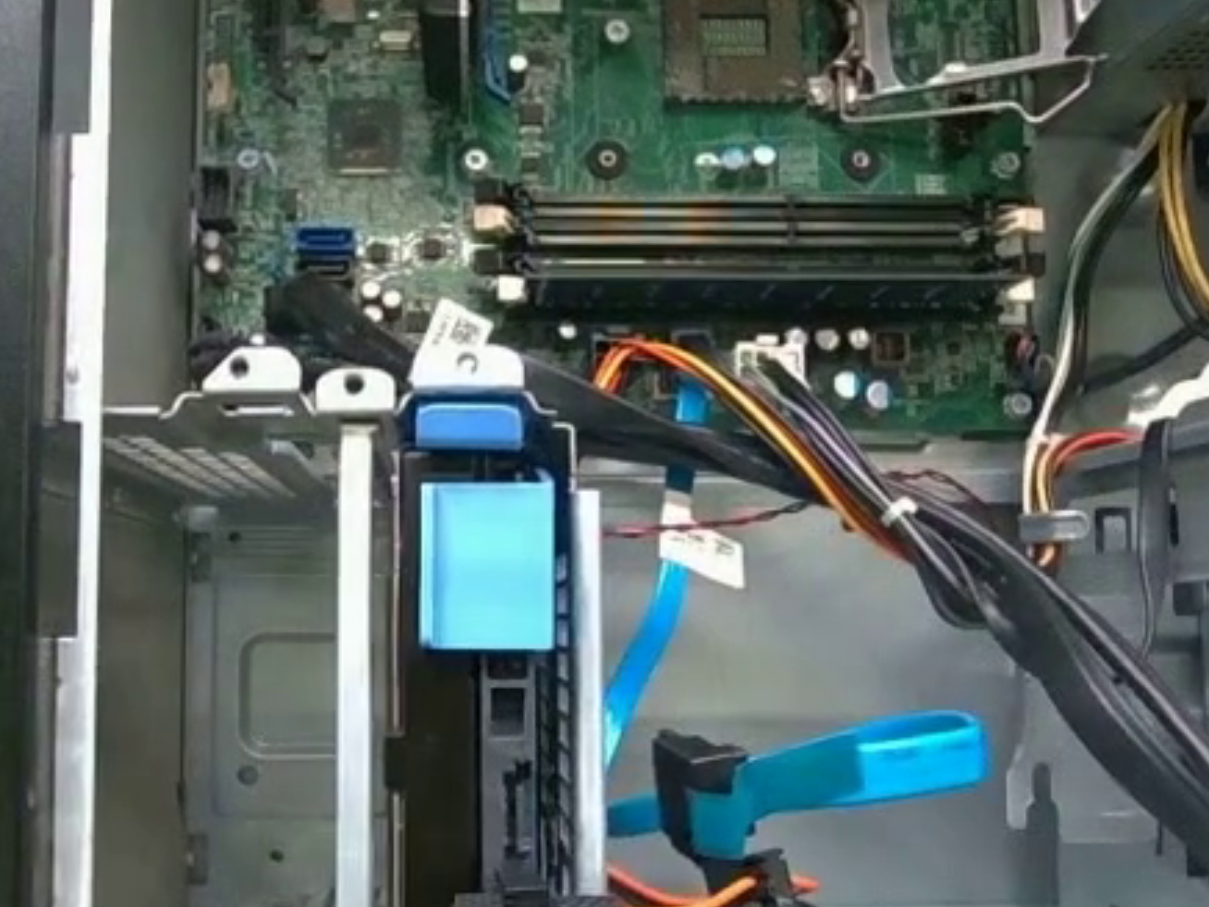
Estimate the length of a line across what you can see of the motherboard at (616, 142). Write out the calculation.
True size: about 24.1 cm
Opposite edges: (203, 142), (1024, 142)
Apparent size = 1024 - 203 = 821 px
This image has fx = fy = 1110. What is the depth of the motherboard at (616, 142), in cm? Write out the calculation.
Distance from the camera = focal length * true size / apparent size = 1110 * 24.1 / 821 = 32.6 cm
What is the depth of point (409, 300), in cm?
31.8
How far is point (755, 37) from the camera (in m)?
0.324
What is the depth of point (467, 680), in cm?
17.5
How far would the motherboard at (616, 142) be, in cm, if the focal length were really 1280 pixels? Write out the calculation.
Distance from the camera = focal length * true size / apparent size = 1280 * 24.1 / 821 = 37.6 cm
